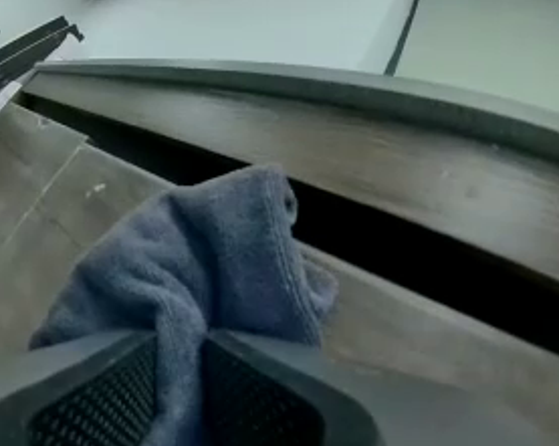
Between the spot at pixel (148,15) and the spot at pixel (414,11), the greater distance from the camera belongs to the spot at pixel (148,15).
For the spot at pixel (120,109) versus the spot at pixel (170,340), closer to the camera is the spot at pixel (170,340).
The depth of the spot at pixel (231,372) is nine centimetres.
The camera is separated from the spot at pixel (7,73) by one hundred fifty-nine centimetres.
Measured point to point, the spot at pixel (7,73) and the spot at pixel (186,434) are two hundred eighty-eight centimetres apart.
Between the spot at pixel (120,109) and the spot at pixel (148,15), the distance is two hundred twenty centimetres.
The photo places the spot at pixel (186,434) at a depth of ten centimetres.
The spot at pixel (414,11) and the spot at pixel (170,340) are one hundred sixty-one centimetres apart.
